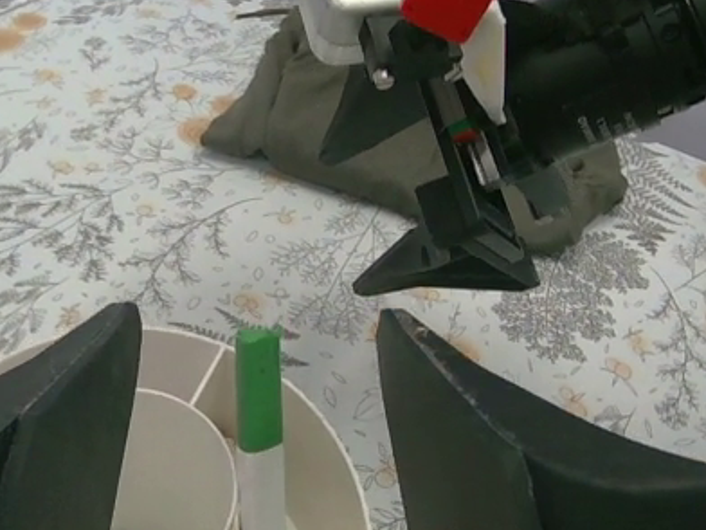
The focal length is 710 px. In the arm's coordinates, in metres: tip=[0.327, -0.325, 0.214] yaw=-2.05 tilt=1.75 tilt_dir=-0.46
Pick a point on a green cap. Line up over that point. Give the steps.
Green cap: pixel (260, 345)
Where the gripper would land: (238, 427)
Offset right in the picture ≈ 0.003 m
Offset up in the picture ≈ 0.015 m
Picture right, in the arm's axes = (cos(yaw), sin(yaw)) = (cos(-2.05), sin(-2.05)) = (-0.461, -0.887)
Picture up, in the arm's axes = (-sin(yaw), cos(yaw)) = (0.887, -0.461)
Move = offset right * picture right + offset up * picture up = 0.003 * (-0.461, -0.887) + 0.015 * (0.887, -0.461) = (0.012, -0.010) m
Goal = tip + move = (0.327, -0.325) + (0.012, -0.010) = (0.339, -0.335) m
Length of the move = sqrt(0.012^2 + (-0.010)^2) = 0.016 m
Lined up to begin with (within 0.02 m)? 0.016 < 0.02, so yes
